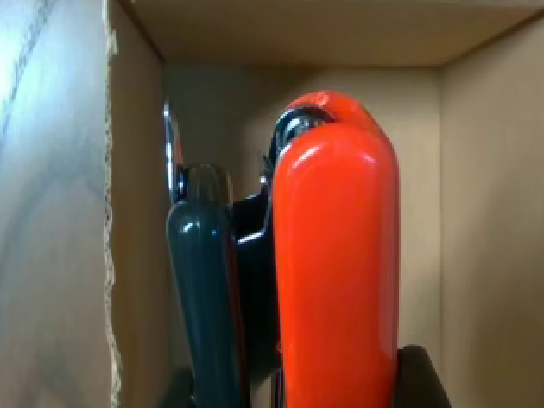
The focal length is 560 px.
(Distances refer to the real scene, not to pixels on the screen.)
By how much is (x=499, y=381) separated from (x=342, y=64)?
5.91 inches

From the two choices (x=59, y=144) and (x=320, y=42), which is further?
(x=59, y=144)

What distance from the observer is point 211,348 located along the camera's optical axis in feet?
0.237

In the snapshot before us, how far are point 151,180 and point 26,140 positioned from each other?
7.8 cm

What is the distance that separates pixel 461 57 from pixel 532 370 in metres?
0.131

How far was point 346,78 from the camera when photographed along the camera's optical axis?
10.29 inches

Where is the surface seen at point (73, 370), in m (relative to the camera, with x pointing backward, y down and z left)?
(-0.261, 0.077, 0.091)

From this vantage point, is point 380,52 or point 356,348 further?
point 380,52

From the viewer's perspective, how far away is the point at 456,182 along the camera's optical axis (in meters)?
0.250

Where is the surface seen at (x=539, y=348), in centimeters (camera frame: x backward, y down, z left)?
(-19.3, 5.1, -9.4)

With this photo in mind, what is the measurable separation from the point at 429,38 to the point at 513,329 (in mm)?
115

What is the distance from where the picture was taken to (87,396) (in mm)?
261

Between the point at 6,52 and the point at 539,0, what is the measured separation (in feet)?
0.719

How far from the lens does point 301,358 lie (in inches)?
2.73

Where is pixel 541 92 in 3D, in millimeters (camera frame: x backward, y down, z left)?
(-189, -38, -93)

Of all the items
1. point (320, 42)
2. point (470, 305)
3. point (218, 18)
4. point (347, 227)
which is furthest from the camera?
point (470, 305)

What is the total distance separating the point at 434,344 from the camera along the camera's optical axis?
269mm

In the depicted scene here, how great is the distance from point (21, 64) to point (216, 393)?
0.227 metres

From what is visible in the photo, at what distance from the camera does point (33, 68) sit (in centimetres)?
25.5

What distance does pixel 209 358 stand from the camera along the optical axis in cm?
7.3

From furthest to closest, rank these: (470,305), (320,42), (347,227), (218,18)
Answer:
(470,305) → (320,42) → (218,18) → (347,227)

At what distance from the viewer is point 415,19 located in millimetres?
189

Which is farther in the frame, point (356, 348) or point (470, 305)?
point (470, 305)
